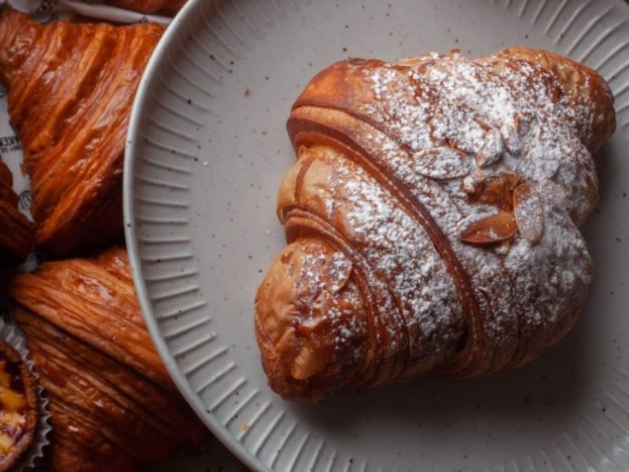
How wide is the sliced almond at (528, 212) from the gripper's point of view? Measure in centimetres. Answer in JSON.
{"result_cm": 0.9}
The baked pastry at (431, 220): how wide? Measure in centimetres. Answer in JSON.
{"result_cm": 11.1}
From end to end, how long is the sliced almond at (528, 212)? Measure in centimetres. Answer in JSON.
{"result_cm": 1.9}
